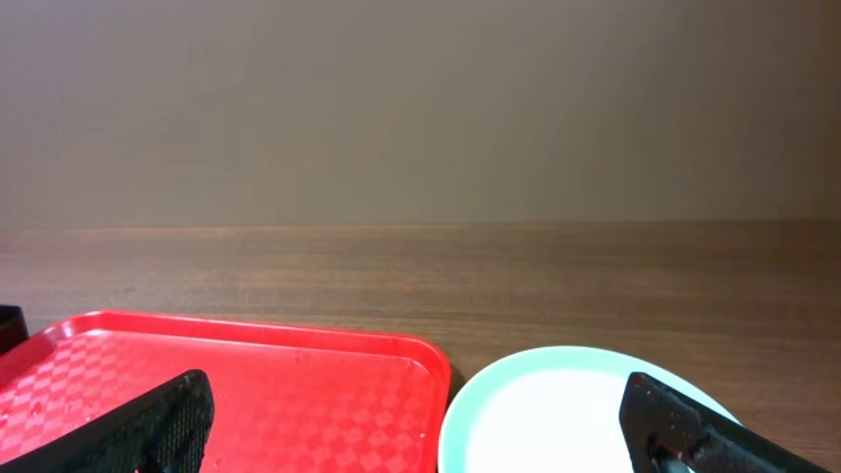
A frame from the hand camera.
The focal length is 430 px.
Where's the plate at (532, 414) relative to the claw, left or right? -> right
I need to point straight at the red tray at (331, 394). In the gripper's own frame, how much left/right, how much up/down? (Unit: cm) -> left: 6.9 cm; down: 18.6 cm
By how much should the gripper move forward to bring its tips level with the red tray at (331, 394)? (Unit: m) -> around 0.183 m
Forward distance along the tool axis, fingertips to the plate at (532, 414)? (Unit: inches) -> around 6.0 in
